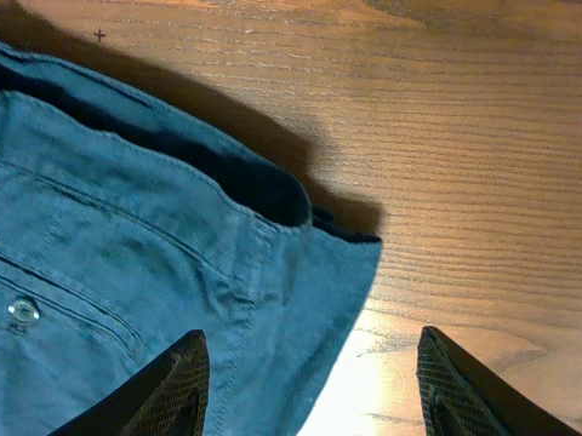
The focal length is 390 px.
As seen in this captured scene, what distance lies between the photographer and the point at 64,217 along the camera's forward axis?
0.746 feet

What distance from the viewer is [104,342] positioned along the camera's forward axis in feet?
0.82

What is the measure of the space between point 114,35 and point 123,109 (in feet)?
0.12

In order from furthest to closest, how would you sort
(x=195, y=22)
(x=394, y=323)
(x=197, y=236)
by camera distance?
(x=394, y=323) → (x=197, y=236) → (x=195, y=22)

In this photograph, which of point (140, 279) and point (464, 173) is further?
point (140, 279)

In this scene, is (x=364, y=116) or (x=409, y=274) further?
(x=409, y=274)

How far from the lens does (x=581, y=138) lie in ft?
0.66

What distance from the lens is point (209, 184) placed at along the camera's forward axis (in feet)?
0.68

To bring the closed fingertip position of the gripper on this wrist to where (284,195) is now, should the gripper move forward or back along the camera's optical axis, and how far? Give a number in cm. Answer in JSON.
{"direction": "forward", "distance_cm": 11.8}

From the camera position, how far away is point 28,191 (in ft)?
0.74

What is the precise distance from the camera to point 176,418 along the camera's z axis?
3.08 inches

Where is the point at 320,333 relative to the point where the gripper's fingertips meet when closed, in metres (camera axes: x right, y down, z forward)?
(0.013, 0.033, 0.135)

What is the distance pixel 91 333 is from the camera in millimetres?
251

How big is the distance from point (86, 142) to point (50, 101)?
28 mm

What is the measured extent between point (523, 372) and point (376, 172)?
16.7 cm

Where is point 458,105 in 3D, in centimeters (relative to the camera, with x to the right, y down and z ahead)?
(8.8, -5.9, 20.0)

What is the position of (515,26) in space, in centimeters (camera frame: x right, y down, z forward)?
(11.1, -9.5, 18.7)

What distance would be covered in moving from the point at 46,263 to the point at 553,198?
0.29 m

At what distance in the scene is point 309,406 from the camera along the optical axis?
0.25m

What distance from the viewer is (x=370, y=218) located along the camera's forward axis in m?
0.22

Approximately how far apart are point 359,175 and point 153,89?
118 millimetres

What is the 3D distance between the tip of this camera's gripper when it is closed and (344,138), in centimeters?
14.0

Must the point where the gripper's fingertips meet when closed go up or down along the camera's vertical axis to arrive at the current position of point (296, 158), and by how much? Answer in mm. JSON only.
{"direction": "up", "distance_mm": 67}

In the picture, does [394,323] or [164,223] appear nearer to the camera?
[164,223]

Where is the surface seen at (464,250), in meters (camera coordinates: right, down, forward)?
(0.102, 0.019, 0.224)

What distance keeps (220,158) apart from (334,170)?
6.2cm

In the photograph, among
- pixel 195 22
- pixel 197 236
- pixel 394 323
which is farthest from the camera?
pixel 394 323
